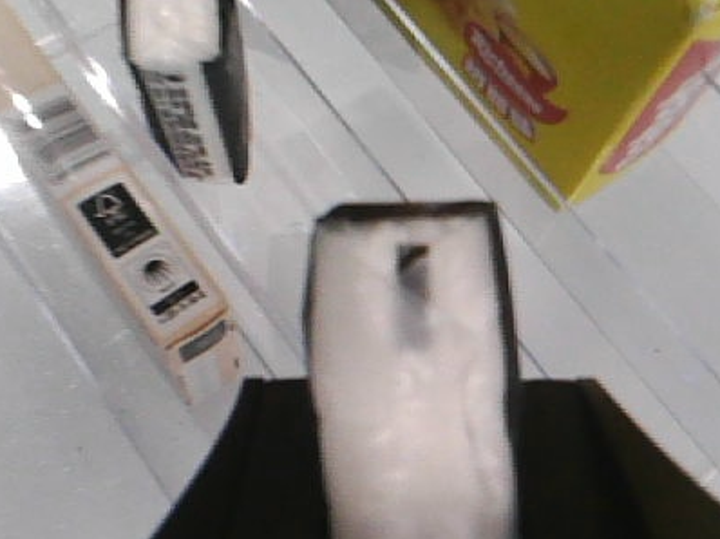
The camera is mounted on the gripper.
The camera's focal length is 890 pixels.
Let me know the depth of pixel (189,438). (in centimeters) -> approximately 34.5 centimeters
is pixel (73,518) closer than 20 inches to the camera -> yes
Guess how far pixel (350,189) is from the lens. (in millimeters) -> approximately 385 millimeters
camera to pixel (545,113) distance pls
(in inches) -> approximately 7.8 inches
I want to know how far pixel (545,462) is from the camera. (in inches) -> approximately 3.9 inches
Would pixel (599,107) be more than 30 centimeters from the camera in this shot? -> no
